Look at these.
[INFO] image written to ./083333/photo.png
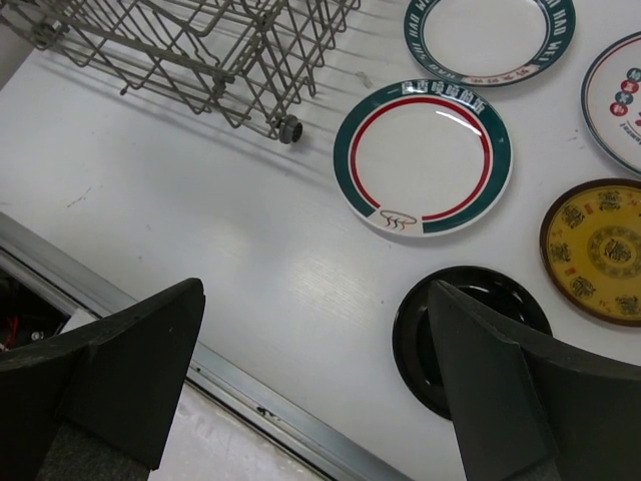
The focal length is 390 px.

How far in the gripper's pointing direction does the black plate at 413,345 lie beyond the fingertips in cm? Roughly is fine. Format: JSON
{"answer_cm": 9}
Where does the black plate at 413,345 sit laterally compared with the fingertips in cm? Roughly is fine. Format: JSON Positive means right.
{"right_cm": 9}
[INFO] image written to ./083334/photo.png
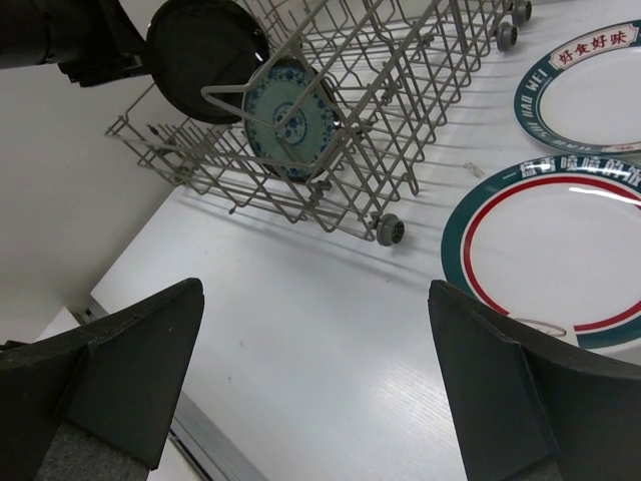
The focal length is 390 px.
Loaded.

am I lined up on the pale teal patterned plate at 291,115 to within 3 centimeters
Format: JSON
{"answer": false}
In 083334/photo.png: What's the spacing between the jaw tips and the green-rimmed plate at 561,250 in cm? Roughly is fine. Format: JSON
{"answer_cm": 29}
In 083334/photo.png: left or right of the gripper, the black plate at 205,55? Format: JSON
{"answer": "left"}
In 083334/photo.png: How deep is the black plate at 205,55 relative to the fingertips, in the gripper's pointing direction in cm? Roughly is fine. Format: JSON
{"answer_cm": 39}
